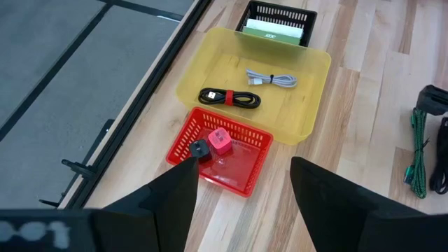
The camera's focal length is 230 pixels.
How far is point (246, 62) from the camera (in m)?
0.520
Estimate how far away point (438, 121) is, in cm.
42.7
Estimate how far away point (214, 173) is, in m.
0.416
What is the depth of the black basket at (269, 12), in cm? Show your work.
Physical size ≈ 15.6 cm
Edges: (244, 13), (312, 29)
Size in pixels = √((312 - 244)² + (29 - 13)²) = 70 px
Distance from the camera = focal length · physical size / size in pixels = 230 · 15.6 / 70 = 51.3 cm
